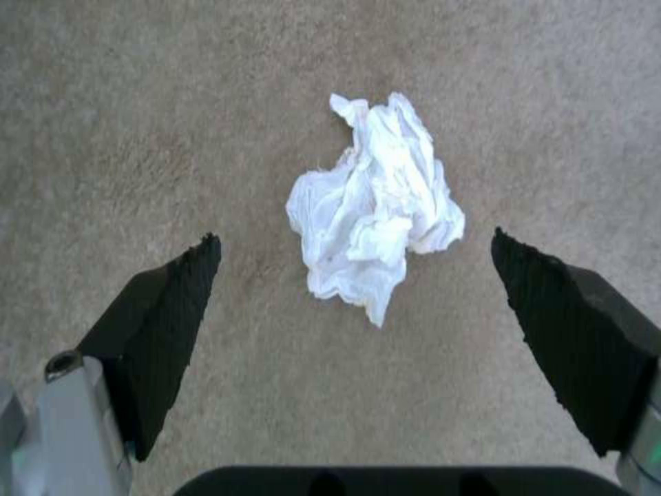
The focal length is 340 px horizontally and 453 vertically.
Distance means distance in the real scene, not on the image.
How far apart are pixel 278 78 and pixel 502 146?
0.148m

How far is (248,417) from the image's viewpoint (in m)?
0.220

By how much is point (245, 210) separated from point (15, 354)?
0.182 metres

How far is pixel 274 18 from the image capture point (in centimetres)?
22.2

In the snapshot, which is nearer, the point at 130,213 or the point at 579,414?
the point at 579,414

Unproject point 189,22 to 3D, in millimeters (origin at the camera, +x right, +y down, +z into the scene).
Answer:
(-97, -116, 227)

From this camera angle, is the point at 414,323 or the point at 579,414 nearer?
the point at 579,414

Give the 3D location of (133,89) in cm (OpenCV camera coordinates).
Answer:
(-13.9, -8.4, 23.2)

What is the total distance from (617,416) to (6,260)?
33.8 cm

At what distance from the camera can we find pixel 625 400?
0.073m

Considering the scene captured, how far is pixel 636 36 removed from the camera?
0.202 metres

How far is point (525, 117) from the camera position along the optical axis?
0.212 meters

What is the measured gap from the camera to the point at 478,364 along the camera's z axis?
0.211 m

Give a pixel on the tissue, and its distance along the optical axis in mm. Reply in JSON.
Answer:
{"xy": [376, 207], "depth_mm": 194}

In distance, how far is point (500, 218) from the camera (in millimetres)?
215

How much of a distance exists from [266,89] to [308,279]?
3.91 inches

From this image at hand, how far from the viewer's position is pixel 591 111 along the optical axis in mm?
206
